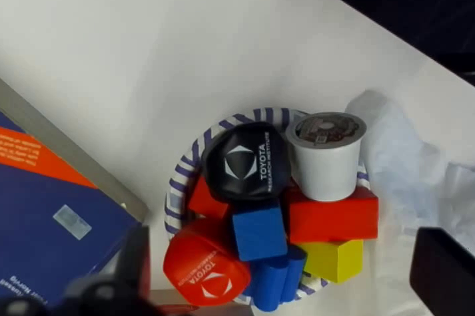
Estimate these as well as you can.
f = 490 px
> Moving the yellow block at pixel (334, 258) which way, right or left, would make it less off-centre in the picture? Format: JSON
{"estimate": "left"}
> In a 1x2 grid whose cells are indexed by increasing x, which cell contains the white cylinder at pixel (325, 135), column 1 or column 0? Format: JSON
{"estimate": "column 1"}
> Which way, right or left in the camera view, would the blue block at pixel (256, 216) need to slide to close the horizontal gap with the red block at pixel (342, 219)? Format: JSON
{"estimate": "right"}
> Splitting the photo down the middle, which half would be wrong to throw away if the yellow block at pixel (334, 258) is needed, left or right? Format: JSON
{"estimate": "right"}
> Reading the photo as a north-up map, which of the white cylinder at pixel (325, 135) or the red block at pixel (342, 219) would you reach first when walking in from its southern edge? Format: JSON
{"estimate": "the red block"}
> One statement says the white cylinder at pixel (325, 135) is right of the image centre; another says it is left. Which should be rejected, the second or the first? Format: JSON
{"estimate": "the second"}
